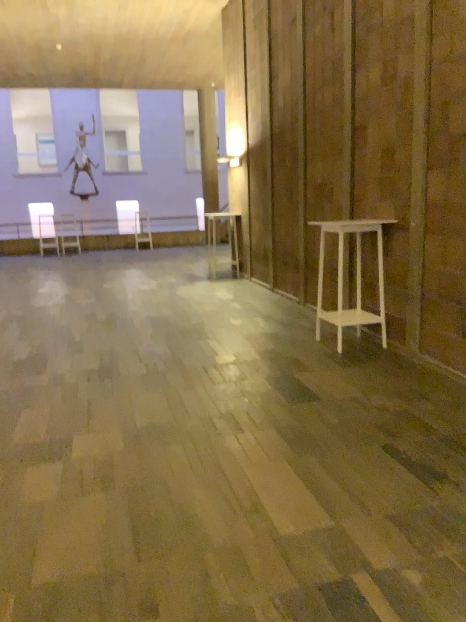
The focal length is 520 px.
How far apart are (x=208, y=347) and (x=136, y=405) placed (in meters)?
1.41

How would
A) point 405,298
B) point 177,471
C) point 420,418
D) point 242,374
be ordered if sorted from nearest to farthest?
1. point 177,471
2. point 420,418
3. point 242,374
4. point 405,298

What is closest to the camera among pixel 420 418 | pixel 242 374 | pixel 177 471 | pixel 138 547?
pixel 138 547

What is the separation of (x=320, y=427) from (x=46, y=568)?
176cm

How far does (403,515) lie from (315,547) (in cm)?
47

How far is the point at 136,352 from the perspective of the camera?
4.86m

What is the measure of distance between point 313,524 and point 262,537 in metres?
0.24

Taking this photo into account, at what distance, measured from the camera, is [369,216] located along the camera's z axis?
16.3 feet

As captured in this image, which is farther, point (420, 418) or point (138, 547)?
point (420, 418)

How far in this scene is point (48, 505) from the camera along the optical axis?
2484 mm

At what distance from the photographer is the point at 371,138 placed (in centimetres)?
478

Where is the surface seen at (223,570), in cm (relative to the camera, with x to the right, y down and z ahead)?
(-3, 103, 201)

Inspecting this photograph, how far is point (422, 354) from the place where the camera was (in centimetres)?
441

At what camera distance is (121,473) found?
2736 mm

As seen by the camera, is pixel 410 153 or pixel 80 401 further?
pixel 410 153

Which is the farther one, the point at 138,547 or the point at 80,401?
the point at 80,401

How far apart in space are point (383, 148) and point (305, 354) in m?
1.97

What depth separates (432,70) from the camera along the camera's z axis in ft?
12.9

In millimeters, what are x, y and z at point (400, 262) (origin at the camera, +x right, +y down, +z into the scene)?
(1507, -373, 4656)

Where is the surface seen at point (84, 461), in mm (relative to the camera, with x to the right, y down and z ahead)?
(-812, 869, 2875)

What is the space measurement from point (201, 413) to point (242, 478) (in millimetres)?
874

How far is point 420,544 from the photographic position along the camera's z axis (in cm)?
213

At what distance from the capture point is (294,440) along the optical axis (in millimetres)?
3072
